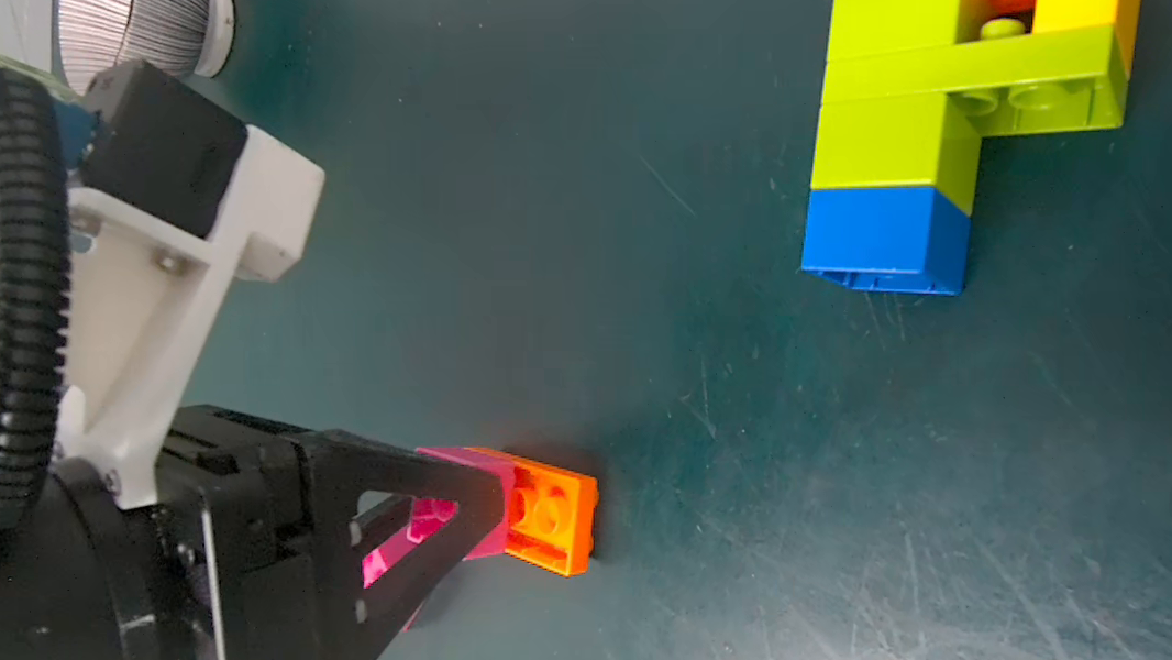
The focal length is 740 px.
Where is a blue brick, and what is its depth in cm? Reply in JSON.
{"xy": [883, 234], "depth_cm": 17.8}
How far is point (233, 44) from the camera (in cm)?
44.3
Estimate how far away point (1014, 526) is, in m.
0.189
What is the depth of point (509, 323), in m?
0.298
